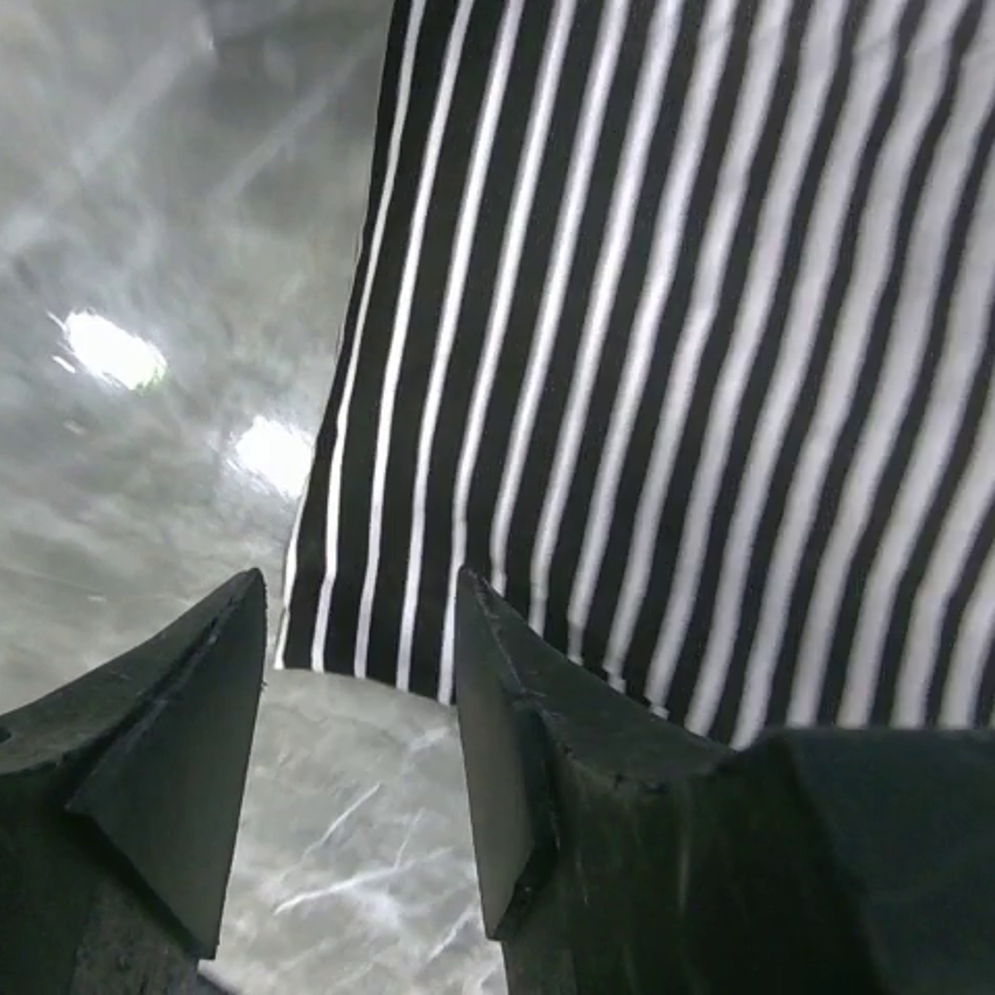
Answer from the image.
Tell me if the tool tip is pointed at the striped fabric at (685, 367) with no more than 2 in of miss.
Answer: No.
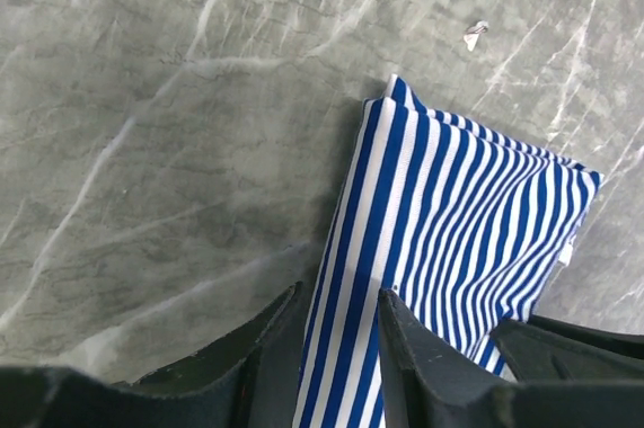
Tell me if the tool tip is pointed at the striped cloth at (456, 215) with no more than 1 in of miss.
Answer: No.
